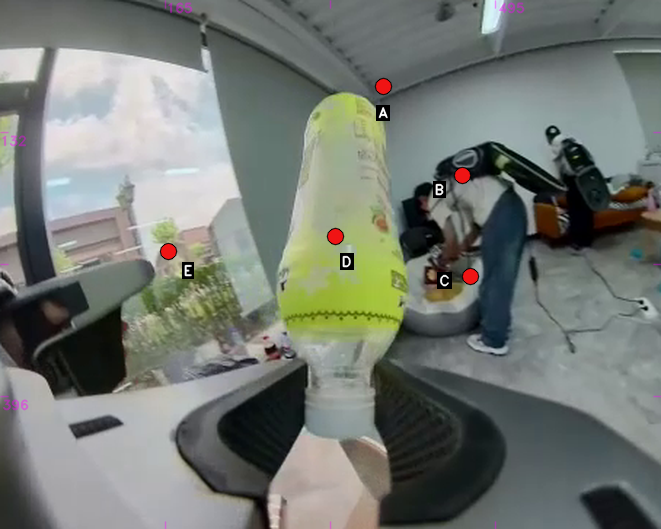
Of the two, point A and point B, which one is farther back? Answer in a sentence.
It would be point A.
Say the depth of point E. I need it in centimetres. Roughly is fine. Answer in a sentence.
It's 76 cm away.
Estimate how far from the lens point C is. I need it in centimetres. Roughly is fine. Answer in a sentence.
It's about 159 cm away.
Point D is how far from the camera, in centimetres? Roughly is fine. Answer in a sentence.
Its depth is about 10 cm.
